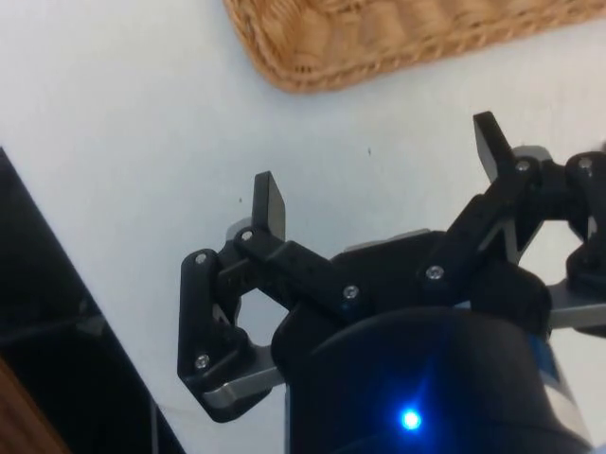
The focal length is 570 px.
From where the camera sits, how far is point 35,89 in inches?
17.36

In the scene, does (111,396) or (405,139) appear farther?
(111,396)

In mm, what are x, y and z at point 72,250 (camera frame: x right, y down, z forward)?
(-211, 12, 528)

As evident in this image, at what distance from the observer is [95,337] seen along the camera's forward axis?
1751mm

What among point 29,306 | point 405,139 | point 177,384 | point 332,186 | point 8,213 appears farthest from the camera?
point 29,306

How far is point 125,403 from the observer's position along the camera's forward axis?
1761 millimetres

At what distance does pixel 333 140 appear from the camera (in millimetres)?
429

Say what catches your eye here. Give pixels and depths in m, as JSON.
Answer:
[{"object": "basket", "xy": [379, 39], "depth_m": 0.338}]

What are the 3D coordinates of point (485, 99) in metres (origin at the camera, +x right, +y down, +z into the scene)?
(0.124, -0.095, 0.398)

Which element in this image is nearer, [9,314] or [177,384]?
[177,384]

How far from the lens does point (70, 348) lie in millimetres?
1791

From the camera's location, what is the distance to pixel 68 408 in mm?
1827

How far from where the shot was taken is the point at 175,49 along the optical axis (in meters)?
0.408

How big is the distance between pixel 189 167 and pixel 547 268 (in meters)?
0.298

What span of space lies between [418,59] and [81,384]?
174.8 cm

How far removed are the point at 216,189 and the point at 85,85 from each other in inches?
4.85

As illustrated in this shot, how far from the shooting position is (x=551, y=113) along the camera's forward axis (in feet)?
1.302

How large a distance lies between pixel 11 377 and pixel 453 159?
1.996 feet
